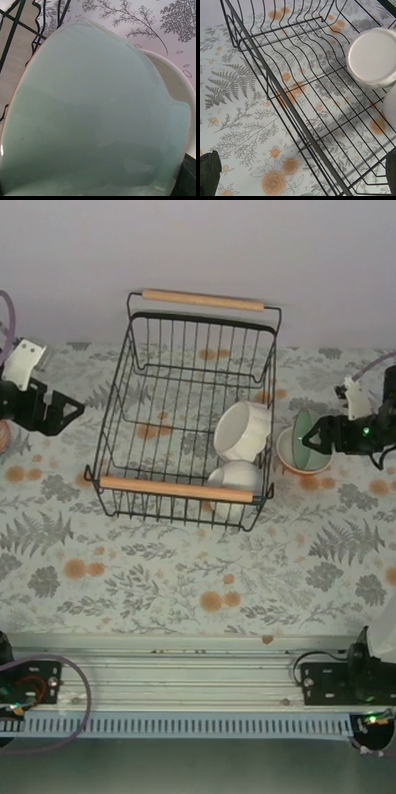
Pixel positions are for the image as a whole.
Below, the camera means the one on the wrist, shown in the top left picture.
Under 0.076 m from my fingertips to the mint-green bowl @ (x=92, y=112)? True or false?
true
